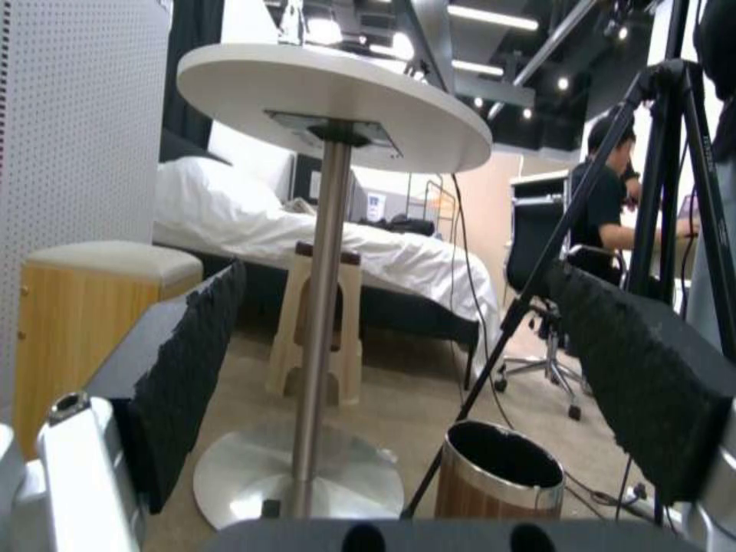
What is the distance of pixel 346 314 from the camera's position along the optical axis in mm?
1504

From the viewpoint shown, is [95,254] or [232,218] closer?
[95,254]

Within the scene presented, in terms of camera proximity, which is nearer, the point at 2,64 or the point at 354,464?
the point at 2,64

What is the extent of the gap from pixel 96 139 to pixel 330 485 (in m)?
0.956

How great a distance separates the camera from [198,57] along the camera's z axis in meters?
0.638

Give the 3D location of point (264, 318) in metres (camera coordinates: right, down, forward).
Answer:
(-0.637, 0.211, 2.224)

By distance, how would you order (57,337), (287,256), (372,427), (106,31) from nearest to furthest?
1. (57,337)
2. (106,31)
3. (372,427)
4. (287,256)

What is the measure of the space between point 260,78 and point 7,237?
0.661 m

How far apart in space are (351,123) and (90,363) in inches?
24.08

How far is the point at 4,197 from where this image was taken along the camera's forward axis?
796 mm

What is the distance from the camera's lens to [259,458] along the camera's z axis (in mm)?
1022

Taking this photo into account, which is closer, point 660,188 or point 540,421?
point 660,188

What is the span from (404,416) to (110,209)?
116.6 centimetres

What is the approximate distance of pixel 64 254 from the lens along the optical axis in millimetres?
684

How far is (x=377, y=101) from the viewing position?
66.2 centimetres

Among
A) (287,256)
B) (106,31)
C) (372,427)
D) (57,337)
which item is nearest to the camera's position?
(57,337)

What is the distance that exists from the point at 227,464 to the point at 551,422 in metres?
1.513

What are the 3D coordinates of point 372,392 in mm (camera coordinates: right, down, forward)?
(13, 417, 1698)

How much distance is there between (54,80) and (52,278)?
457 millimetres

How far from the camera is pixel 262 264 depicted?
2097 mm

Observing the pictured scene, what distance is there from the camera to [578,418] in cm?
191.0

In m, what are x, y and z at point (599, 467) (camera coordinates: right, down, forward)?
(0.902, 0.580, 1.443)

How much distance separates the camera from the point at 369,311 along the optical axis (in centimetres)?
205.3
